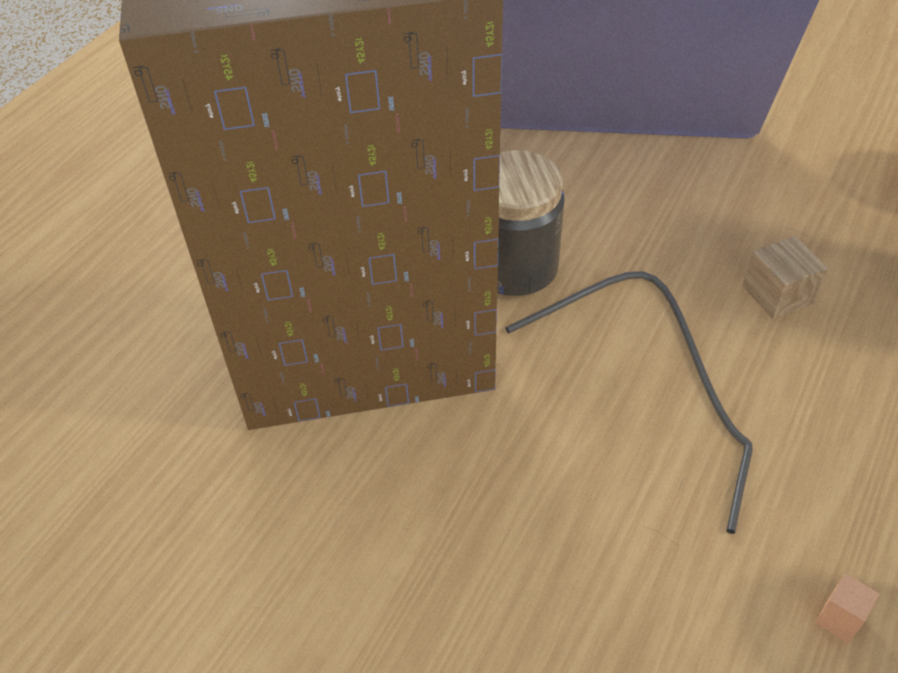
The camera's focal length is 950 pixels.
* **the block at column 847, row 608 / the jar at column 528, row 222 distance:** 324 millimetres
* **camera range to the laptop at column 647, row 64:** 772 millimetres
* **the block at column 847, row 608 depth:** 538 millimetres
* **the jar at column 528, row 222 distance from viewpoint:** 680 millimetres
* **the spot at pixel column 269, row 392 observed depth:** 637 millimetres
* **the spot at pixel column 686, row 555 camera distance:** 596 millimetres
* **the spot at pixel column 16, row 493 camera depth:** 638 millimetres
